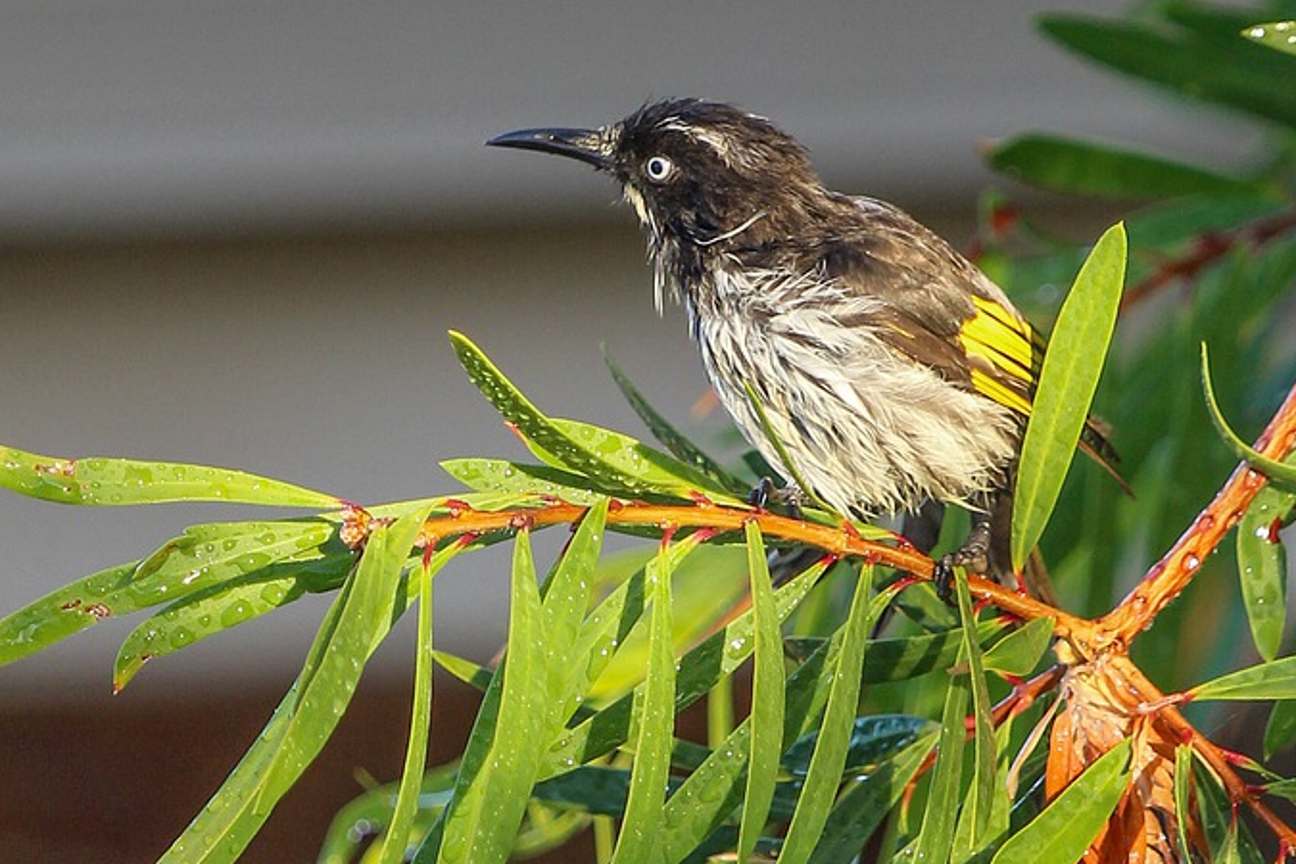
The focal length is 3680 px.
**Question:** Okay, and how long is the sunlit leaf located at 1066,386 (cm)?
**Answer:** approx. 4.7cm

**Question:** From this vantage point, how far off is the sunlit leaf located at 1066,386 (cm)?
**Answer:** approx. 49.1cm

